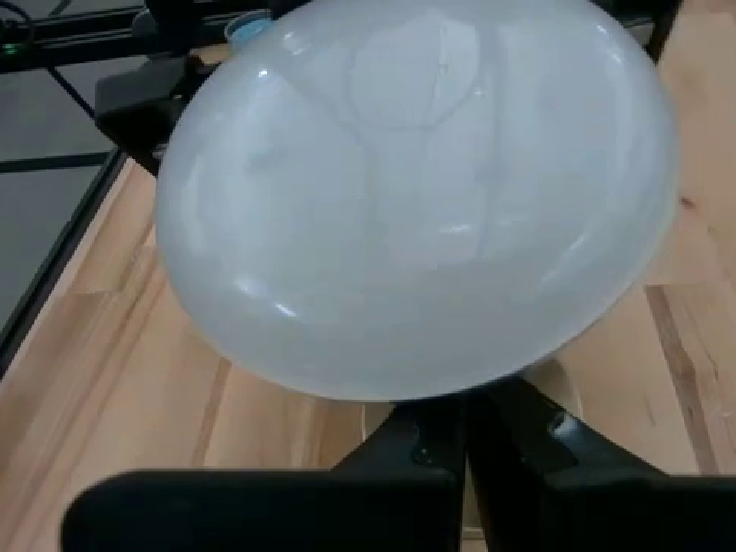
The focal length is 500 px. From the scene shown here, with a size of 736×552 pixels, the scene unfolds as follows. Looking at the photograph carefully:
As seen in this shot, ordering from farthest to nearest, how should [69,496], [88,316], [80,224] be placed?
[80,224] > [88,316] > [69,496]

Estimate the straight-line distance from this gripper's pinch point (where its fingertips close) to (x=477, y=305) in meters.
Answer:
0.032

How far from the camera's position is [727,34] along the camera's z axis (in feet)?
1.155

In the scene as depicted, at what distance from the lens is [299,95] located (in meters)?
0.104

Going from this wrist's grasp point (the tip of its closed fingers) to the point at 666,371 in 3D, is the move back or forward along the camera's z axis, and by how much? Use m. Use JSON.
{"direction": "forward", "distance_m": 0.106}

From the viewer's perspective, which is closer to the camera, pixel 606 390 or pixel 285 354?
pixel 285 354

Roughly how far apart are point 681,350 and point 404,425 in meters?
0.207

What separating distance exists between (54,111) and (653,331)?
234.1 centimetres

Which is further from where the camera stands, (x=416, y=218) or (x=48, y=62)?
(x=48, y=62)

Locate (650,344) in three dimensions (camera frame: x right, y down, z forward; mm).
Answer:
(136, 33, 223)

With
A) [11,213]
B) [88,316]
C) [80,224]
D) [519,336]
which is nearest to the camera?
[519,336]

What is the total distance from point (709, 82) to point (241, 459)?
38.4cm

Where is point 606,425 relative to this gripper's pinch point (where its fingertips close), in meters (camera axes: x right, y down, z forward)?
(0.082, 0.047, 0.099)

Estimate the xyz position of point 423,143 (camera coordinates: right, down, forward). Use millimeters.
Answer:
(11, -25, 91)

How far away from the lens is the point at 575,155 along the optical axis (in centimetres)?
8.3

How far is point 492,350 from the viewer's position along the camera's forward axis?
7.8 cm

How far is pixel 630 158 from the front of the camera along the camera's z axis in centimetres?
8.1

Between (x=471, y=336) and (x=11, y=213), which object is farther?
(x=11, y=213)

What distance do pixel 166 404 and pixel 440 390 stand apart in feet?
0.748

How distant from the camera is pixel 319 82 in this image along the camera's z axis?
10.4 cm

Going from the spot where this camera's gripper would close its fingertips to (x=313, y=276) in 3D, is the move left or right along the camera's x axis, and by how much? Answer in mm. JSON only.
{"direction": "left", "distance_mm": 32}

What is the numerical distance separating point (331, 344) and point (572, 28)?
0.252 feet

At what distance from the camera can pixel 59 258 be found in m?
0.359

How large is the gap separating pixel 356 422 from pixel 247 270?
0.161 m

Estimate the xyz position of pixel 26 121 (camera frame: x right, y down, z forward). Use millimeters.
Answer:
(-1289, -586, 2022)

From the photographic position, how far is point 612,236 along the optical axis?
7.8cm

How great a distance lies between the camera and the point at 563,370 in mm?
226
